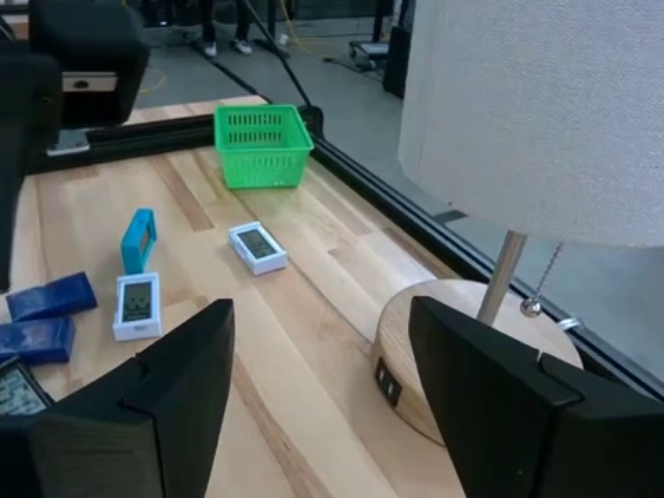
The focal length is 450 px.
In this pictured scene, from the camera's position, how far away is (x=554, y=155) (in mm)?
175

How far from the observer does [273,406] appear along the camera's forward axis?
0.31m

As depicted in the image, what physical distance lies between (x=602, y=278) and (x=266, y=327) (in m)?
1.96

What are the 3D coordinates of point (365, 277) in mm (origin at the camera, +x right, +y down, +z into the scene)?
(31, 27, 431)

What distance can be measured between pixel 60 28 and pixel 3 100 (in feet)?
0.11

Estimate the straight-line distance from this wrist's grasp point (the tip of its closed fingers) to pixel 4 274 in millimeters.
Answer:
114

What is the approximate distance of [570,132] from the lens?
0.17m

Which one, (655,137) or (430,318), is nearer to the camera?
(430,318)

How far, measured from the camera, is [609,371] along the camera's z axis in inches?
13.60

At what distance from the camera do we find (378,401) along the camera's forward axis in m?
0.32

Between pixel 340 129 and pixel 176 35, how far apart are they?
264.5cm

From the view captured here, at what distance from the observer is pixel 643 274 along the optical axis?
2.00m

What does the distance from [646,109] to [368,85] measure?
12.427ft

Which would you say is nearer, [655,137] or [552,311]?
[655,137]

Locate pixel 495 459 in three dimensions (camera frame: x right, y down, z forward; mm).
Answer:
(26, 34, 75)

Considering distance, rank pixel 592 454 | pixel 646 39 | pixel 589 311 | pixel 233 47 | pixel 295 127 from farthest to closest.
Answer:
pixel 233 47 → pixel 589 311 → pixel 295 127 → pixel 646 39 → pixel 592 454

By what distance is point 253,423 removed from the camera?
295 millimetres

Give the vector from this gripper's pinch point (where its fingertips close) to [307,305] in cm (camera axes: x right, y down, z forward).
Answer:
(-2.2, 3.1, 28.2)

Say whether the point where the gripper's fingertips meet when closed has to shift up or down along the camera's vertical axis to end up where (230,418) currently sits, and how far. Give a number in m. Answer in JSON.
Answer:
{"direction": "down", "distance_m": 0.096}

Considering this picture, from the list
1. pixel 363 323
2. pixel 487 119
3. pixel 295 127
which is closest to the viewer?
pixel 487 119

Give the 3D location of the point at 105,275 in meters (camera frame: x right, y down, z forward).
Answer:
(-0.208, 0.025, 0.393)

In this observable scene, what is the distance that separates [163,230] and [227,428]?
244 millimetres

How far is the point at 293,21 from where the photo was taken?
5019 mm

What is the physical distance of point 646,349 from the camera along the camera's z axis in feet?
5.39

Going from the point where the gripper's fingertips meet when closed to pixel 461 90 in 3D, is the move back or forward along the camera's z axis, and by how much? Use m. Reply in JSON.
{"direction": "forward", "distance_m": 0.076}

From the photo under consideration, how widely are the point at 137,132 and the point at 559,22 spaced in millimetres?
582
